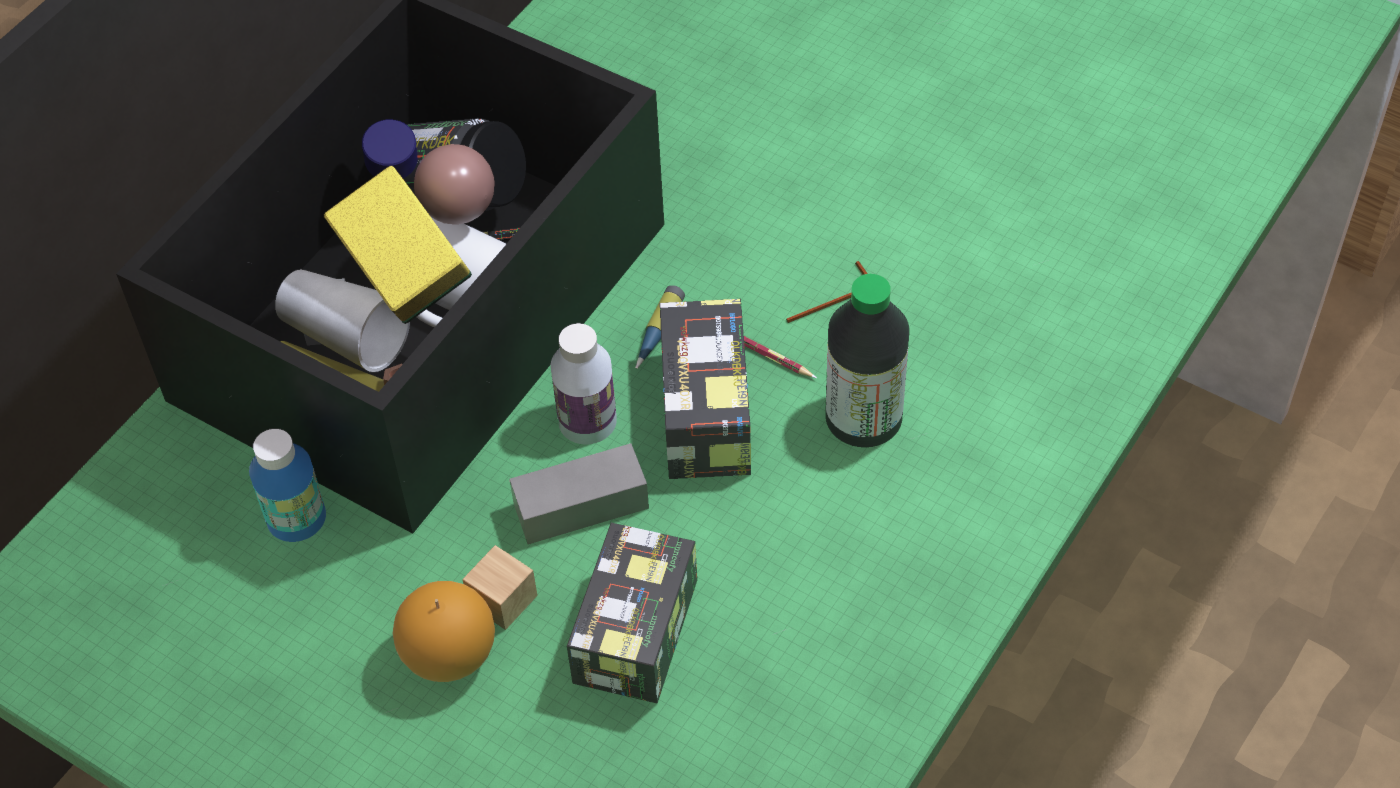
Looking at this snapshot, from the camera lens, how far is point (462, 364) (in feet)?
5.564

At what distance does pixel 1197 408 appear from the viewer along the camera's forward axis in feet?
8.637

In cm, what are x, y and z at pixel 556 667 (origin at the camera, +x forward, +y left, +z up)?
(167.1, 11.1, -21.1)

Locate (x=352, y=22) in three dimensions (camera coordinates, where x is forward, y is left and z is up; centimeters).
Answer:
(223.1, 35.8, 38.3)

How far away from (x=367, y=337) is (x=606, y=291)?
214 millimetres

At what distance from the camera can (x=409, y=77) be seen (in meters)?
1.934

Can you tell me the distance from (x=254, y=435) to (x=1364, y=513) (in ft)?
4.514

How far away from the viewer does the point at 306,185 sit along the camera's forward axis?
186.0 centimetres

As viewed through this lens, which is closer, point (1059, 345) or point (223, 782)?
point (223, 782)

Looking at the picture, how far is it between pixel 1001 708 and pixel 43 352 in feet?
3.576

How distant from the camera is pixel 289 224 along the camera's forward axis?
6.111 ft

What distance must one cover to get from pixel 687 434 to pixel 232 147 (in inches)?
26.70

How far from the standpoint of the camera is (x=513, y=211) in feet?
6.379

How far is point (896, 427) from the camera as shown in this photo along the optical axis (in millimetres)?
1784

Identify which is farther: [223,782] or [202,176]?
[202,176]

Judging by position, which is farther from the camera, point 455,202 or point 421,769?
point 455,202

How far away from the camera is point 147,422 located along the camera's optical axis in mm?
1821
